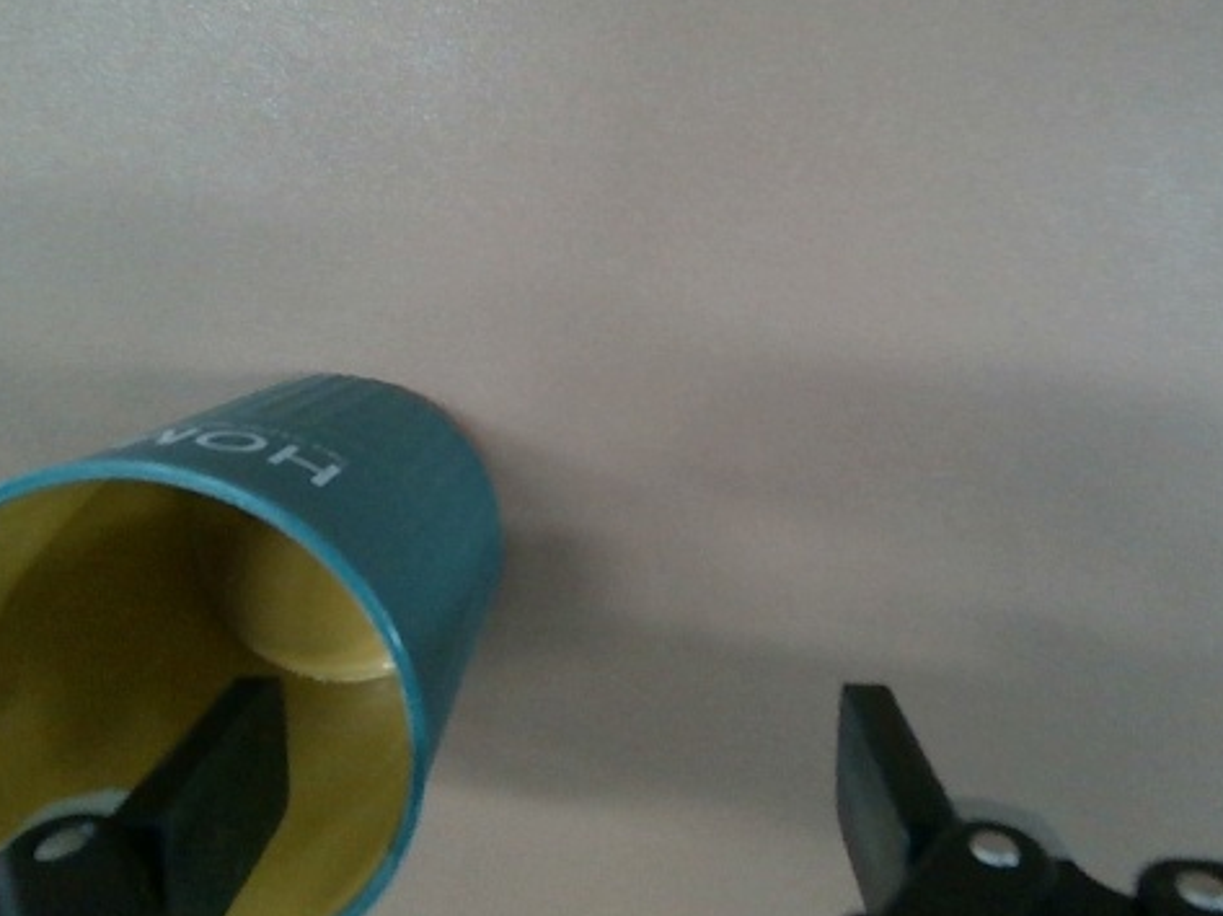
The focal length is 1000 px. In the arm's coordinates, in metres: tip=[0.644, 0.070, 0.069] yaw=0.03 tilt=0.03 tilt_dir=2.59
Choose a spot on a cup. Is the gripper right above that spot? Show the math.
Cup: at (192, 650)
Spot straight below the gripper: (594, 571)
Gap right in the image ~ -0.089 m
Gap up in the image ~ -0.013 m
Image right, in the arm's axes = (cos(yaw), sin(yaw)) = (cos(0.03), sin(0.03)) = (1.000, 0.030)
Image up, in the arm's axes = (-sin(yaw), cos(yaw)) = (-0.030, 1.000)
Move = gap right * image right + gap up * image up = -0.089 * (1.000, 0.030) + (-0.013) * (-0.030, 1.000) = (-0.089, -0.016) m
New position = tip + move = (0.644, 0.070) + (-0.089, -0.016) = (0.555, 0.054) m
Length of the move = sqrt((-0.089)**2 + (-0.016)**2) = 0.090 m
Lined up (within 0.02 m)? 0.090 >= 0.02, so no
